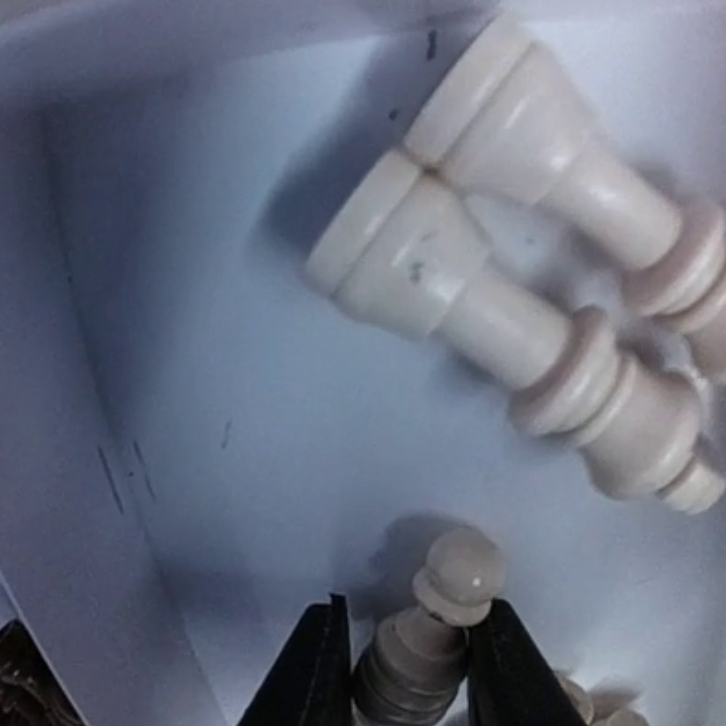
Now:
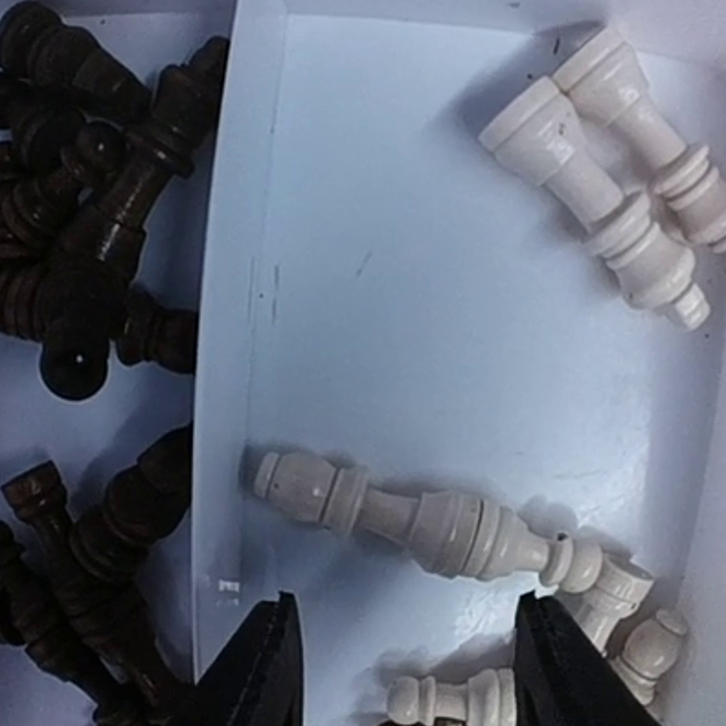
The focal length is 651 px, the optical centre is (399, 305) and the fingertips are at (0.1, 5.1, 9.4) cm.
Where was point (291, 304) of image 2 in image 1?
[163, 484]
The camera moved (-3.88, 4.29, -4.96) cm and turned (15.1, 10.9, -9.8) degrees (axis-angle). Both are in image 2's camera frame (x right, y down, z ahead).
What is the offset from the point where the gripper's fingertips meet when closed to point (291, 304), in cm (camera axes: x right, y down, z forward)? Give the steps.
Same point in image 1: (163, 484)
Lens distortion: significant, but it mostly cancels in the depth
Without the rotation = (163, 484) rotated by (-15.1, -10.9, 9.8) degrees = (-80, 652)
Shift in x = -80 - 291 = -371 px
Pixels from centre = -80 - 399 = -479 px
Depth = (focal length × move right - pixels from centre × move ahead) / shift = (651 × (-3.88) - (-479) × (-4.96)) / (-371) = (-2525.88 - 2375.84) / (-371) = -4901.72 / (-371) = 13.2 cm
Right of the camera = (x - centre x) × depth / focal length = (291 - 399) × 13.2 / 651 = -2.2 cm
Down from the camera = (y - centre y) × depth / focal length = (304 - 305) × 13.2 / 651 = 0.0 cm
From the fingertips = (right, down, depth) - fingertips = (-2.2, 0.0, 13.2) - (0.1, 5.1, 9.4) = (-2.3, -5.1, 3.8) cm
Between the fingers? no
